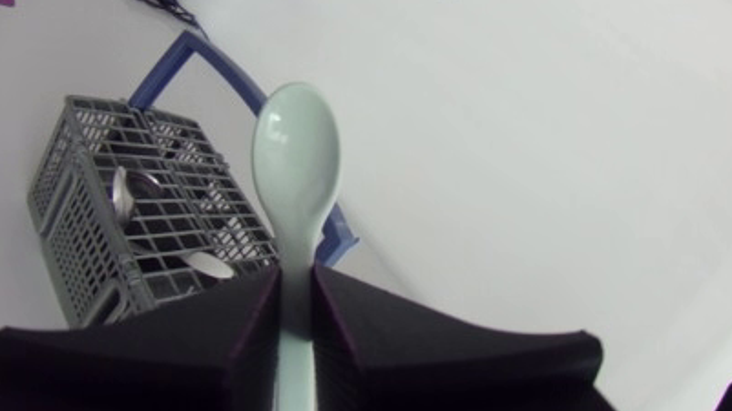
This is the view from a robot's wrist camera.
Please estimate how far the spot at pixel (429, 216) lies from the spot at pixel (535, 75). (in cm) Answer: Around 33.5 cm
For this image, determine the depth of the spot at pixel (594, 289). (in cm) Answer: Around 68.9 cm
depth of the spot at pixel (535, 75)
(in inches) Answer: Around 27.7 in
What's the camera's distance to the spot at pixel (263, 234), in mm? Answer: Around 344 mm
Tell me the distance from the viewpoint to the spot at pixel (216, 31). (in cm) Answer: Around 96.0 cm
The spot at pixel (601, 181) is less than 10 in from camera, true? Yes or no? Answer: No
